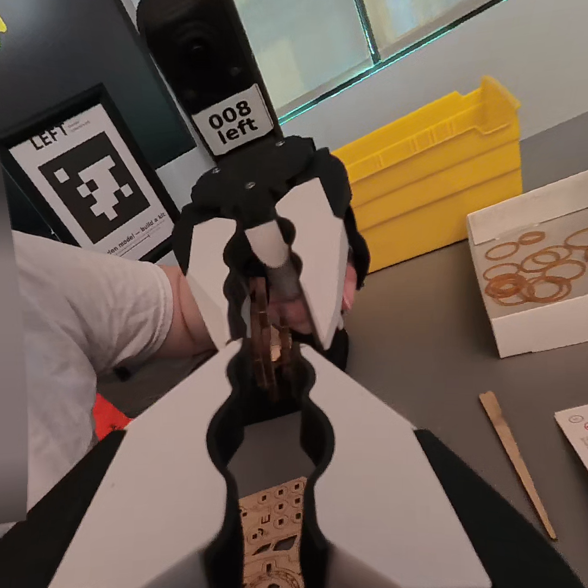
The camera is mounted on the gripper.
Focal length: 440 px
Q1. Give the depth of pixel (396, 300) relative to the camera. Roughly is fine.
A1. 43cm.

Q2. What's the z-distance of pixel (407, 90) from the camera? Roughly is fine.
A2. 264cm from the camera.

Q3. What's the distance from my viewpoint to pixel (245, 448)? Roughly is fine.
A3. About 34cm.

Q4. I want the depth gap: how far behind pixel (513, 550) is pixel (507, 75)? Roughly is fine.
A4. Something like 248cm.

Q5. What's the camera depth reading for pixel (282, 274)? Roughly is fine.
A5. Looks like 26cm.

Q6. Along the viewing direction, how far away is pixel (542, 318)? Roughly is fine.
A6. Depth: 28cm.

Q7. Between pixel (245, 448) and pixel (542, 318), how far is it? Roughly is fine.
A7. roughly 23cm

